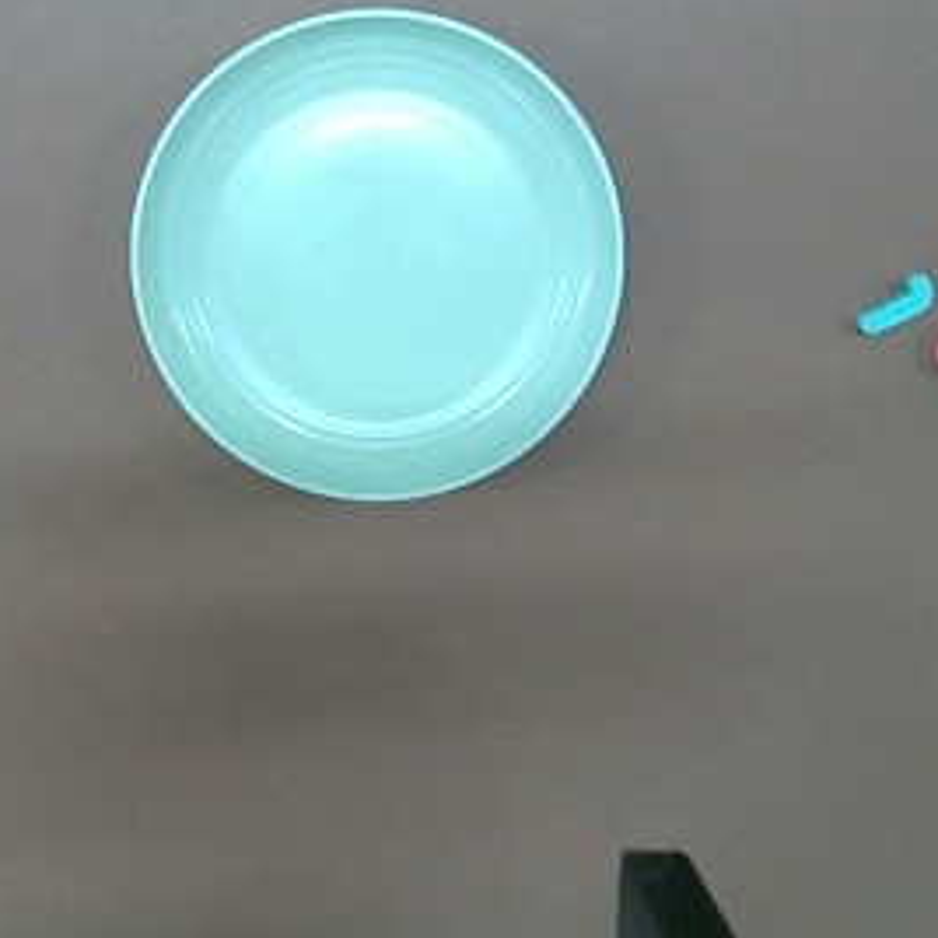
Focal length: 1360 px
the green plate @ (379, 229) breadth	19.6 centimeters
